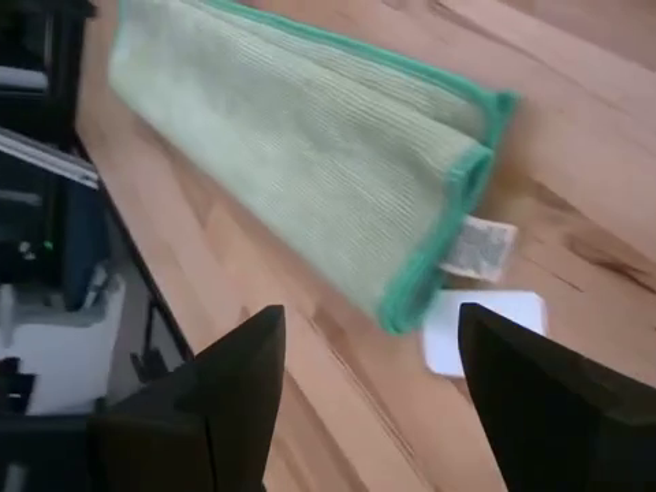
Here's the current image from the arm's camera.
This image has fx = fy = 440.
1. To avoid a collision with the white care tag, should the gripper sidestep left or right?
A: right
B: left
B
2. Does the small white square have to shift right to be in line with the gripper, which stays put?
A: No
B: Yes
A
3. Which way in the image, up or down, should the robot move the small white square to put it at the white care tag?
A: up
B: down
A
4. i'm wondering: would 30mm forward take the fingertips past the small white square?
A: Yes
B: No
B
5. Advancing 100mm: do the gripper fingertips stop short of the white care tag?
A: No
B: Yes
A
